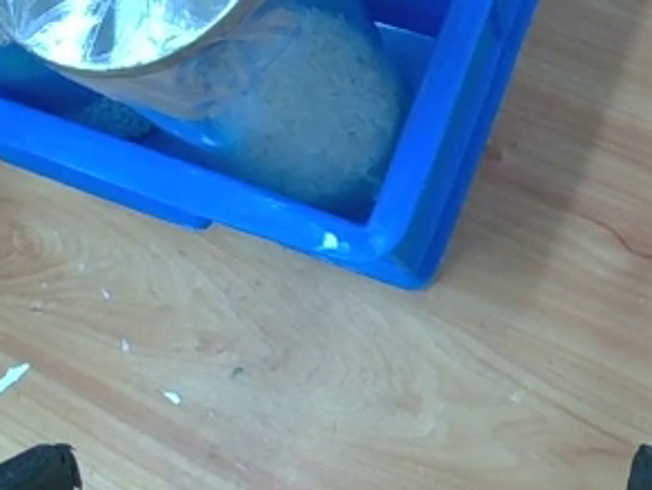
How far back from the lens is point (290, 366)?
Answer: ~13.2 in
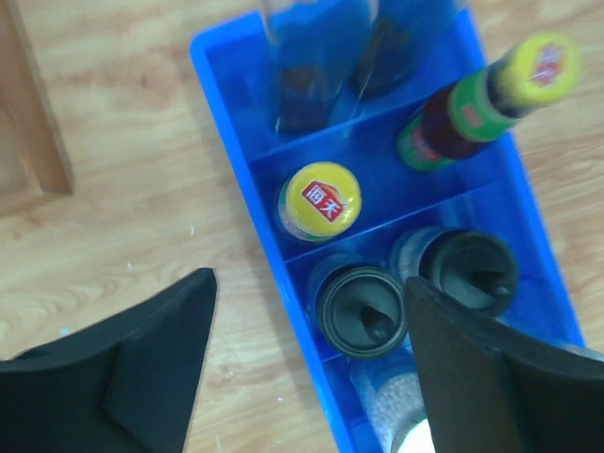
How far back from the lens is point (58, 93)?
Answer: ~14.4 in
